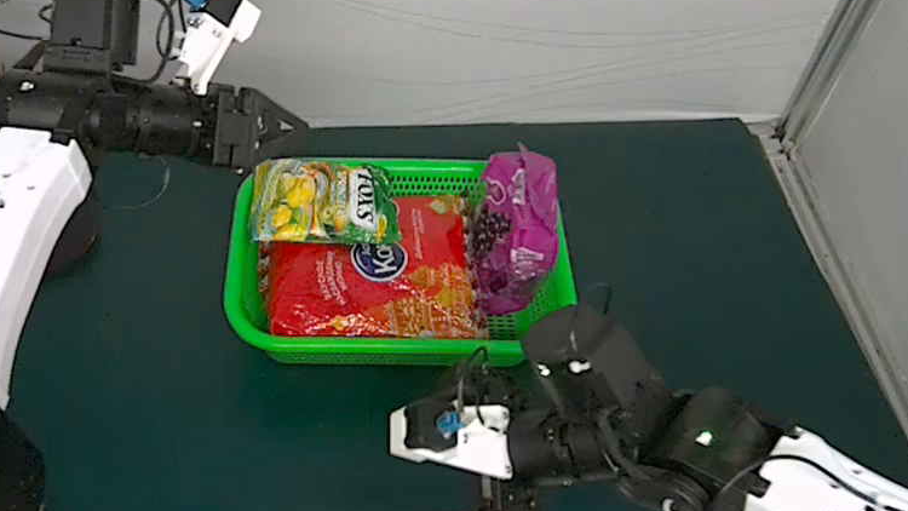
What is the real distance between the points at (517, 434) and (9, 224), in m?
0.386
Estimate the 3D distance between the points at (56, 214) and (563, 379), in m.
0.350
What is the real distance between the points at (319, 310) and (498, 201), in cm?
24.3
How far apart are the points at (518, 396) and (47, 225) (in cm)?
37.9
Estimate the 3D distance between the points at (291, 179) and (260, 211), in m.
0.052
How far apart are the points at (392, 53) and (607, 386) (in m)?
0.709
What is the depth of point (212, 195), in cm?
104.1
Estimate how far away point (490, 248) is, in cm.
101.1
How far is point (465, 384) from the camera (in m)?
0.700
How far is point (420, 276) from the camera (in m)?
0.971
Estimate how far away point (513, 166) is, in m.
0.987
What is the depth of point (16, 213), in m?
0.542
